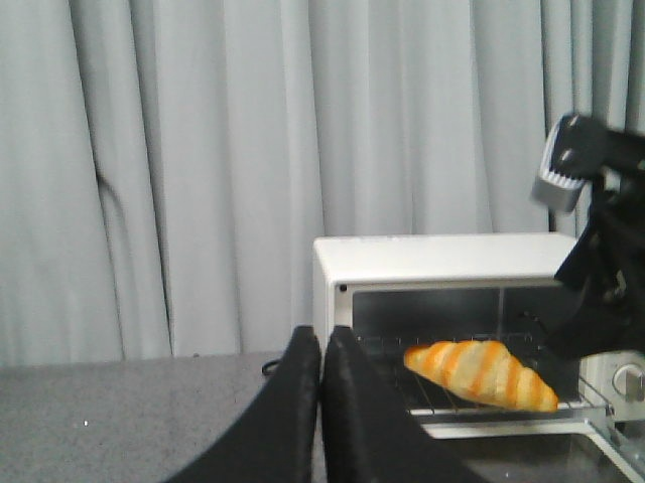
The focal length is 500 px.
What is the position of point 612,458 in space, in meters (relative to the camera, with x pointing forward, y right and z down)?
(0.501, 0.289, 0.238)

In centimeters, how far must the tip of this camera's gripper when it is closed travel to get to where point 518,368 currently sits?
43.8

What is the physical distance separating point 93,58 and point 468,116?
55.4 centimetres

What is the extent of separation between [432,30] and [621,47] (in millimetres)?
306

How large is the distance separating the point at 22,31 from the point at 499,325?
2.565 ft

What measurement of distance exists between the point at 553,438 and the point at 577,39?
59.4 centimetres

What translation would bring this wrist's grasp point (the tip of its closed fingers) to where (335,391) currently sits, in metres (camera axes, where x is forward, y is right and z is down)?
(-0.030, 0.002, -0.003)

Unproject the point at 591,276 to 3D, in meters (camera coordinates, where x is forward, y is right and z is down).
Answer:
(0.316, 0.169, 0.035)

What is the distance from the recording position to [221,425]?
0.60 meters

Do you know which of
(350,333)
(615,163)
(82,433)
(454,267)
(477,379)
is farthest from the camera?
(82,433)

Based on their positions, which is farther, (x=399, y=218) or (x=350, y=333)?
(x=399, y=218)

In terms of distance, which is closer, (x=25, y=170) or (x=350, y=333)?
(x=350, y=333)

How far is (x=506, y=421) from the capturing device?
53.0 cm

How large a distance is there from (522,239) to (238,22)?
499 millimetres

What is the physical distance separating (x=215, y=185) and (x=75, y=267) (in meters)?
0.24

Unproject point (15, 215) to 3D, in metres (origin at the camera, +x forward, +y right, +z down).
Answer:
(0.726, -0.445, -0.008)

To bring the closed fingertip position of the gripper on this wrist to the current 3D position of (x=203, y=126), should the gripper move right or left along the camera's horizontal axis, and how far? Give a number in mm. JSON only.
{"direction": "left", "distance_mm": 174}

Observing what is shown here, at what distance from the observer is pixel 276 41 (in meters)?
0.73

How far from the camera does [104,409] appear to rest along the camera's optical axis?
0.64m

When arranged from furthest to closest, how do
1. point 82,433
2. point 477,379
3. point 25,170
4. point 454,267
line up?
point 25,170 > point 82,433 > point 454,267 > point 477,379

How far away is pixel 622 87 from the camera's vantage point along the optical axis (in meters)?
0.80

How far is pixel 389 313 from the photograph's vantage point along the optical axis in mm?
723

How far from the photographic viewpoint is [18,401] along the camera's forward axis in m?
0.65

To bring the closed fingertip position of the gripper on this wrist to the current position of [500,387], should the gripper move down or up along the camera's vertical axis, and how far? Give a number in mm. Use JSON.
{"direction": "down", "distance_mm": 127}

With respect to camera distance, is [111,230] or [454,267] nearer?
[454,267]

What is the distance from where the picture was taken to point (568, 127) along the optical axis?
0.28m

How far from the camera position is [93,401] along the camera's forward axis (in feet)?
2.13
